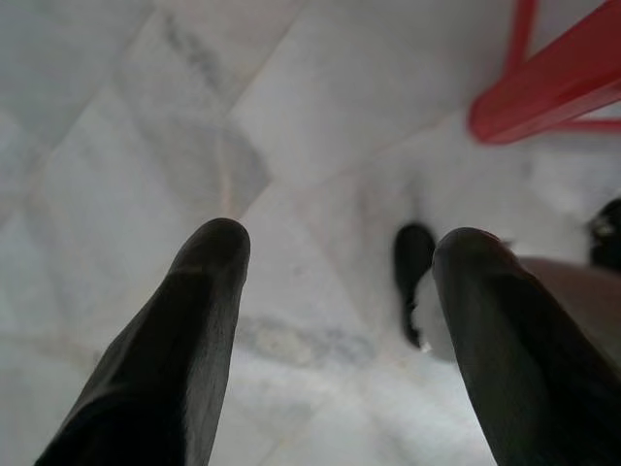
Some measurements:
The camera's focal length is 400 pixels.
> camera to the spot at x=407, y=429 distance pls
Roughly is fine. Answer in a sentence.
The depth is 0.64 m.
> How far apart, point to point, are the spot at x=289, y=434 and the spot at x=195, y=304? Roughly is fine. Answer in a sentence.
I get 0.68 m.
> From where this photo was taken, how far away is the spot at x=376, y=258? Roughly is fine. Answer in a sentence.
That's 0.63 m.
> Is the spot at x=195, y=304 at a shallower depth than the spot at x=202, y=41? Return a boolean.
true
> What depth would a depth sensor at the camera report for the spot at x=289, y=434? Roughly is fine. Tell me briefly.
0.66 m or so.
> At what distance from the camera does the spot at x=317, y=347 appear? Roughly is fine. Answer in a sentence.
I'd say 0.65 m.
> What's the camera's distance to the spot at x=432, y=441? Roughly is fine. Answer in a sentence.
That's 0.64 m.
